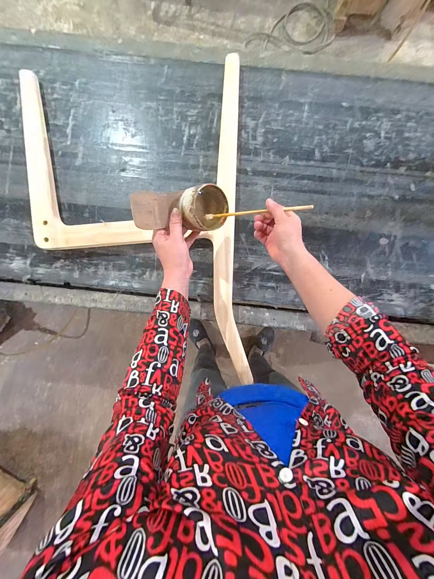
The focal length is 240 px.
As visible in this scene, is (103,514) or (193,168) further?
(193,168)

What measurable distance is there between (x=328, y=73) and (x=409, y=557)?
83.2cm

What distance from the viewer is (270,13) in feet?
4.156

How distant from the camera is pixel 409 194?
584 millimetres

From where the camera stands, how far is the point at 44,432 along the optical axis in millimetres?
1283

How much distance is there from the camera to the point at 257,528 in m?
0.170

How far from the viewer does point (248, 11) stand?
127.0cm

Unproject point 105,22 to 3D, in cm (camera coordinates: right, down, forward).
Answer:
(-60.2, -143.8, 128.7)

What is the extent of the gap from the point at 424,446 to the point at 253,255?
0.447 meters

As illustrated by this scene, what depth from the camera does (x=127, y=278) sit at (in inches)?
23.42

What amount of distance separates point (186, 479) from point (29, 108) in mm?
817

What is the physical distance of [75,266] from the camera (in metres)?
0.600

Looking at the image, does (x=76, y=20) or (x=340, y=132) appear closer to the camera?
(x=340, y=132)

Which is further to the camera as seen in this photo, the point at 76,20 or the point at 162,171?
the point at 76,20

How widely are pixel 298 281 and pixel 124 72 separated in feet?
2.209

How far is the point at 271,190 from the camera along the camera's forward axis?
59.2 centimetres

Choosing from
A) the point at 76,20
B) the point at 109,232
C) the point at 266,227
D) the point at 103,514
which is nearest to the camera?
the point at 103,514

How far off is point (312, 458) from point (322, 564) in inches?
3.33

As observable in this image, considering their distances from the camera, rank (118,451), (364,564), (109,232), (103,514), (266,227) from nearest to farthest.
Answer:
(364,564)
(103,514)
(118,451)
(266,227)
(109,232)

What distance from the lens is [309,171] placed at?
59.3 centimetres

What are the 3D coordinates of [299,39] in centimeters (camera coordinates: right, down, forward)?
(43.7, -132.9, 127.2)

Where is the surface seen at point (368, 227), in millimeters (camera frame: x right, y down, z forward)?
(376, -155, 593)

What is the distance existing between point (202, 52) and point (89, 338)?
4.242 ft
